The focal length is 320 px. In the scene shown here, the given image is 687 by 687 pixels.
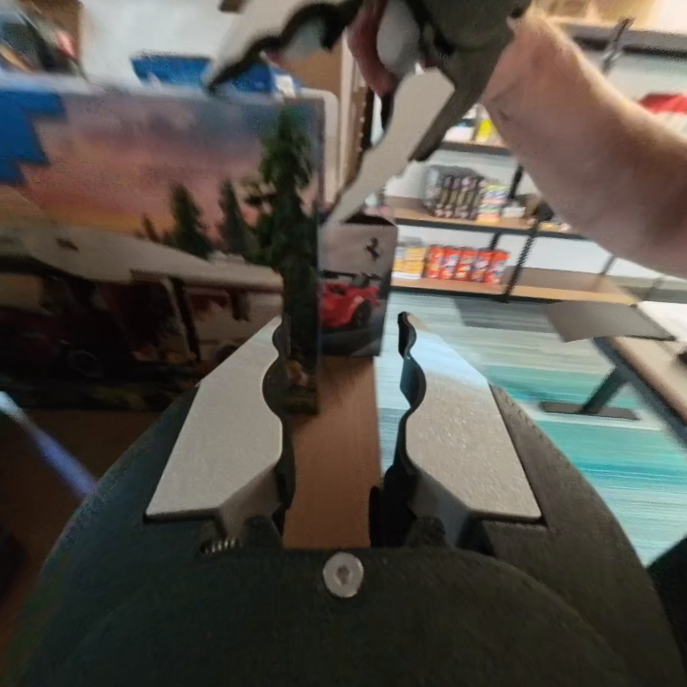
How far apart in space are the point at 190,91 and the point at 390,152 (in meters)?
0.10

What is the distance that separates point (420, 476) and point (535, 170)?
0.33m

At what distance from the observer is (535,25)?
0.22m

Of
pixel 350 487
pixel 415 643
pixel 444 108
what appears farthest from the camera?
pixel 350 487

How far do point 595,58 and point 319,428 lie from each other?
332.8 cm

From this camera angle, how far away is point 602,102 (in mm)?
247

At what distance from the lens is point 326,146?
0.51 m

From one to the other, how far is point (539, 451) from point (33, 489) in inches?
12.23

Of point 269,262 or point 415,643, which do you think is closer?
point 415,643

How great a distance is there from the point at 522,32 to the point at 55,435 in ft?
1.47

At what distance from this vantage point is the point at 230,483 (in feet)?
0.21

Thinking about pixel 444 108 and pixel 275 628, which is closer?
pixel 275 628

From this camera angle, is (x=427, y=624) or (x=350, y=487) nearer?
(x=427, y=624)

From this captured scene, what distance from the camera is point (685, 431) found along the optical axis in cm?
106.8

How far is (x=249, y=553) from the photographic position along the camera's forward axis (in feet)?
0.17

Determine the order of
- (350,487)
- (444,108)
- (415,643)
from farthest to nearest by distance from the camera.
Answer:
1. (350,487)
2. (444,108)
3. (415,643)

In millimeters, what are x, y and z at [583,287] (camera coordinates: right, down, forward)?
(2287, -530, 3079)

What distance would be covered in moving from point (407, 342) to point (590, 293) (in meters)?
3.67

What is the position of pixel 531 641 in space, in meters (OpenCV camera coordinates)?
(0.025, 0.039, 0.042)

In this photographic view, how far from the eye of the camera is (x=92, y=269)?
196 millimetres

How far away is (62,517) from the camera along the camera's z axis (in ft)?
0.69

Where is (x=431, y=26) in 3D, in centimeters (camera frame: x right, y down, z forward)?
(4.4, -15.6, 16.2)

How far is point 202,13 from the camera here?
0.53 meters
